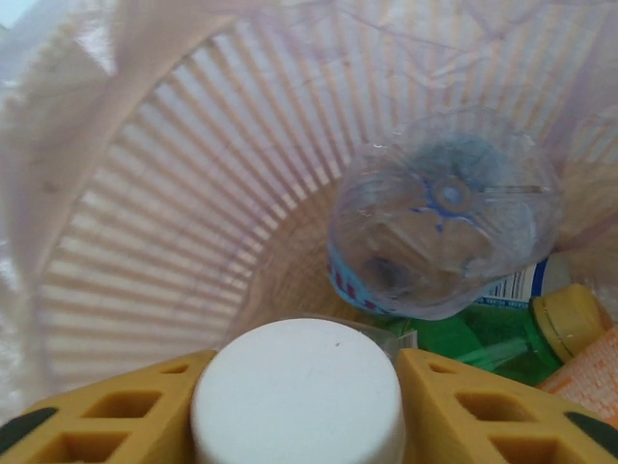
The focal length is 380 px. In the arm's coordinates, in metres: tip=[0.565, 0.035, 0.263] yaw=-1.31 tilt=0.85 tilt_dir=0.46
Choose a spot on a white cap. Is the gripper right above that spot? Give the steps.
White cap: pixel (299, 391)
Going straight down, the gripper lands at: (309, 367)
Offset right in the picture ≈ 0.005 m (measured in the arm's xy plane; from this camera angle, the point appears left of the landing spot)
Offset up in the picture ≈ -0.005 m
Picture right, in the arm's axes = (cos(yaw), sin(yaw)) = (cos(-1.31), sin(-1.31)) = (0.258, -0.966)
Picture up, in the arm's axes = (-sin(yaw), cos(yaw)) = (0.966, 0.258)
Move = offset right × picture right + offset up × picture up = 0.005 × (0.258, -0.966) + (-0.005) × (0.966, 0.258) = (-0.004, -0.006) m
New position = tip + move = (0.565, 0.035) + (-0.004, -0.006) = (0.561, 0.029) m
Length of the move = √((-0.004)² + (-0.006)²) = 0.007 m
Lined up (within 0.02 m)? 0.007 < 0.02, so yes
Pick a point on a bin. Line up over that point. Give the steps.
Bin: pixel (193, 193)
Going straight down, the gripper lands at: (309, 367)
Offset right in the picture ≈ -0.033 m
Offset up in the picture ≈ 0.047 m
Picture right, in the arm's axes = (cos(yaw), sin(yaw)) = (cos(-1.31), sin(-1.31)) = (0.258, -0.966)
Picture up, in the arm's axes = (-sin(yaw), cos(yaw)) = (0.966, 0.258)
Move = offset right × picture right + offset up × picture up = -0.033 × (0.258, -0.966) + 0.047 × (0.966, 0.258) = (0.037, 0.044) m
New position = tip + move = (0.565, 0.035) + (0.037, 0.044) = (0.602, 0.079) m
Length of the move = √(0.037² + 0.044²) = 0.057 m
Lined up to begin with (within 0.02 m)? 0.057 ≥ 0.02, so no
